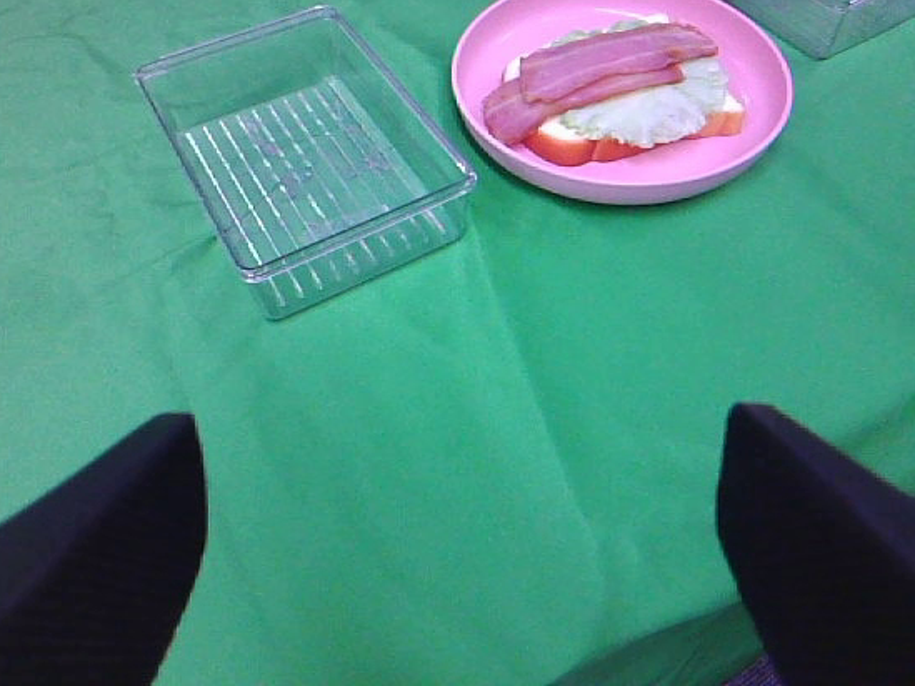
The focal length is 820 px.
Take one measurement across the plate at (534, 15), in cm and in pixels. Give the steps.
Physical span: about 20.8 cm
Edges: (454, 89), (792, 89)
Span in the image = 792 - 454 = 338 px
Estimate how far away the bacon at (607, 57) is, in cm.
55.1
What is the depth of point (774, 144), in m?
0.520
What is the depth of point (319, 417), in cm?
39.9
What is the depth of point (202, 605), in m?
0.344
